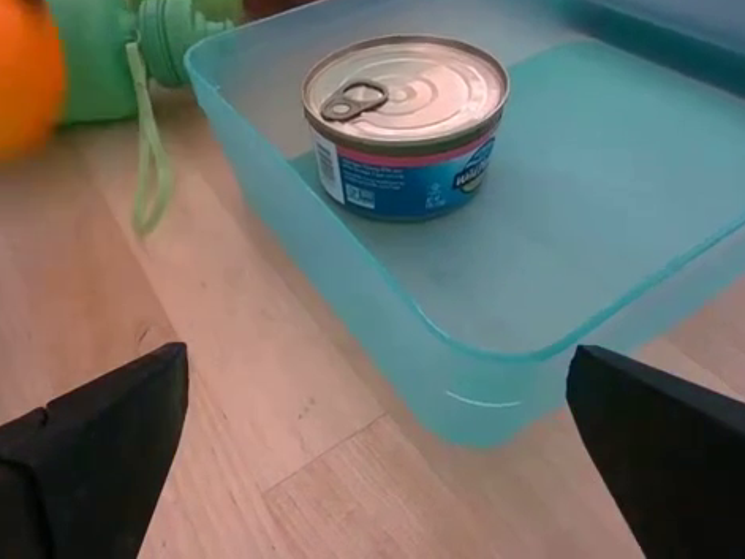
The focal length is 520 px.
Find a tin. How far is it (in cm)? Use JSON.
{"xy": [405, 122], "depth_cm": 20.0}
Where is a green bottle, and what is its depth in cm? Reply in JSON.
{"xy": [127, 60], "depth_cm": 26.3}
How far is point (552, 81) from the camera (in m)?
0.284
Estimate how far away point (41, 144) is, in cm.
29.8
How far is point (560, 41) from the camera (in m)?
0.311
